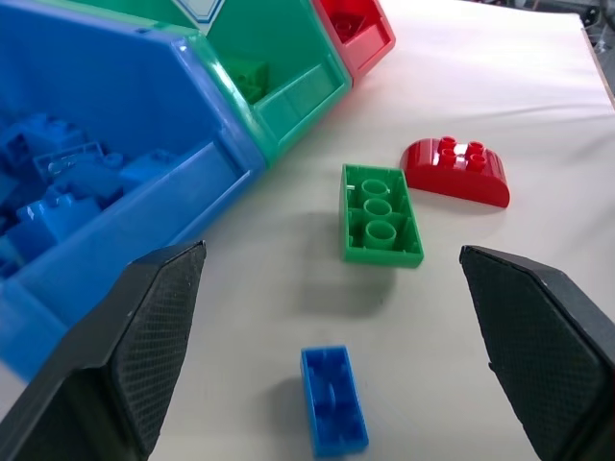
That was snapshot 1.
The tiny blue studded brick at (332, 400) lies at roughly 122 mm from the camera.
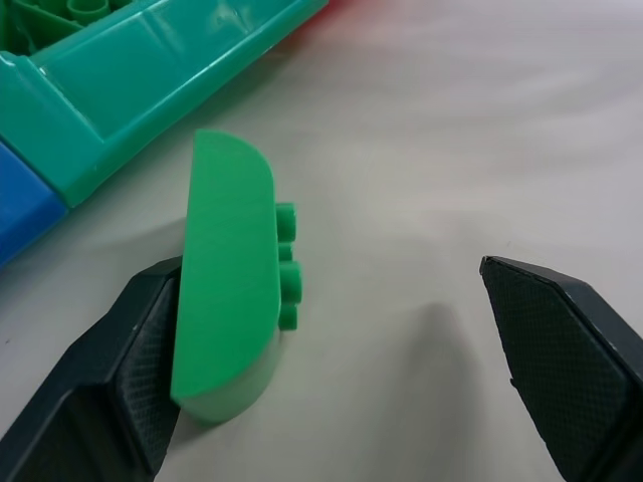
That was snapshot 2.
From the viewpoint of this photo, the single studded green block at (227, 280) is 74 mm away.
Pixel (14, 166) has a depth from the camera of 82 mm.
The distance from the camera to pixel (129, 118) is 99 mm.
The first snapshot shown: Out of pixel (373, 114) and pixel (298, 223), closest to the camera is pixel (298, 223).
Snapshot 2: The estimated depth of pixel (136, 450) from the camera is 61 mm.
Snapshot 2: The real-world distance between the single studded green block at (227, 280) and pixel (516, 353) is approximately 61 mm.
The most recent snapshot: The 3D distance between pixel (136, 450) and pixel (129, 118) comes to 76 mm.
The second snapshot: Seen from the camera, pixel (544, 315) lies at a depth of 74 mm.
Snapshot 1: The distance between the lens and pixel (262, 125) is 184 mm.
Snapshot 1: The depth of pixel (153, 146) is 187 mm.
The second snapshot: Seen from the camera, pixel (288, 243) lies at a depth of 95 mm.
